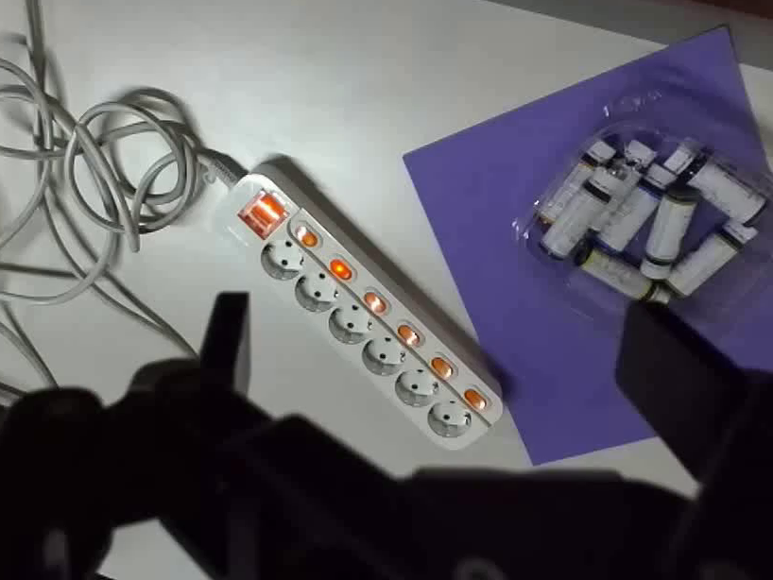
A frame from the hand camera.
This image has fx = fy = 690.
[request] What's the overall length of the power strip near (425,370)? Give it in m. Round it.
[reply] 0.31
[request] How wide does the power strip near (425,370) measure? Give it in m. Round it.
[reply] 0.08
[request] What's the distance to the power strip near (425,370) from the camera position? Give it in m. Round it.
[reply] 0.62
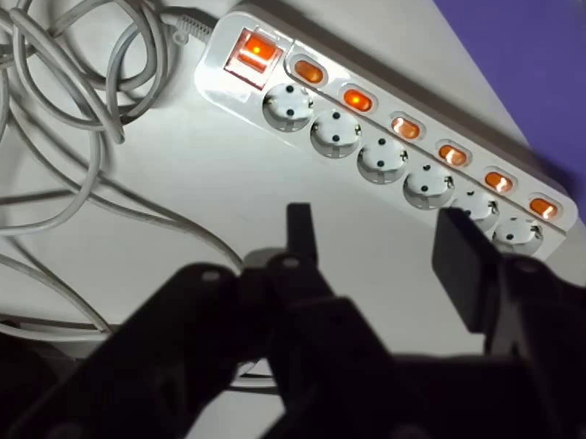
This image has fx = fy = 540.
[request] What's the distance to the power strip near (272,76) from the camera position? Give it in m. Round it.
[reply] 0.39
